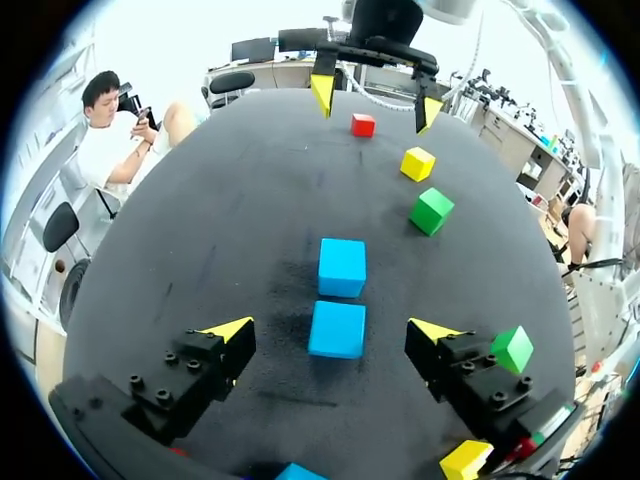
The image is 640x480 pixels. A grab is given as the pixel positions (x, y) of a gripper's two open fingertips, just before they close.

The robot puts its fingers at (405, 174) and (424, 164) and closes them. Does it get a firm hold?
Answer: Yes

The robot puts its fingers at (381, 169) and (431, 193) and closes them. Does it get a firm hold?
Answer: No

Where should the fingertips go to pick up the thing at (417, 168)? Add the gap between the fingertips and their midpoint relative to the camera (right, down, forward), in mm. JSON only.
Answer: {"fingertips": [[390, 161], [435, 183]], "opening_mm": 66, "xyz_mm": [106, -93, 243]}

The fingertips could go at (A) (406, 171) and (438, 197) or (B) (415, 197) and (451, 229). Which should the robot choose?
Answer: B

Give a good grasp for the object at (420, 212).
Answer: [[405, 229], [456, 218]]

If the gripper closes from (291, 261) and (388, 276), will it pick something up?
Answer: Yes

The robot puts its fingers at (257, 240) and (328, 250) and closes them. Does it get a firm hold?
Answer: No

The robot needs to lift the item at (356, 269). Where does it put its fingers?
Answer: [[305, 272], [374, 276]]

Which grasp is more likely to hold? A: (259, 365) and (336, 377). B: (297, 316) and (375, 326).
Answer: B

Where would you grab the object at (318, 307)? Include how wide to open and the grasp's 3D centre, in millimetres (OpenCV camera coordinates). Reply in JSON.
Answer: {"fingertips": [[294, 330], [374, 339]], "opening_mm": 53, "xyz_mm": [3, 60, 129]}

